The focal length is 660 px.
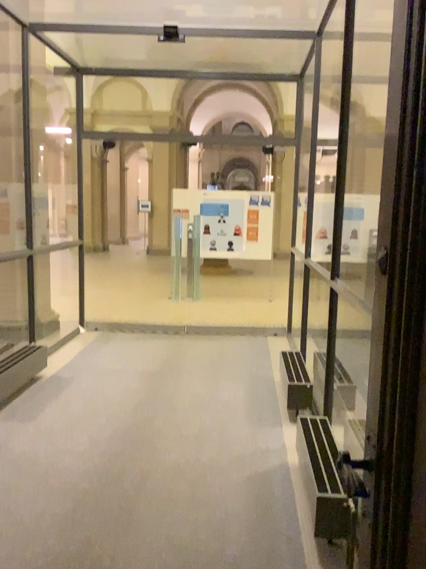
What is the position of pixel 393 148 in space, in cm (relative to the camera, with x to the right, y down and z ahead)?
(37, -28, 133)

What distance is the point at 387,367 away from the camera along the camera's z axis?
4.31ft

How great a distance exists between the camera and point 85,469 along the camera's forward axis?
3.99 m

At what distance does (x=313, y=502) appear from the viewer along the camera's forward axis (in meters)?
3.22

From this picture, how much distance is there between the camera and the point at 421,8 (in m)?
1.15

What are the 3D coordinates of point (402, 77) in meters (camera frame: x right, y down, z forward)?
(0.37, -0.40, 1.27)

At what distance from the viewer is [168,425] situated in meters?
4.76

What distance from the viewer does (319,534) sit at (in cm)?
310

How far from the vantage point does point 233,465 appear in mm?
4106

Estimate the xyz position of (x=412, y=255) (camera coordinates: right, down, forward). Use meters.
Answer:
(0.36, -0.05, 1.17)

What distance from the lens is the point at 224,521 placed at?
11.1 feet

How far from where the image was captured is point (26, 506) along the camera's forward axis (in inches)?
138

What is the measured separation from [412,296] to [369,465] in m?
0.46
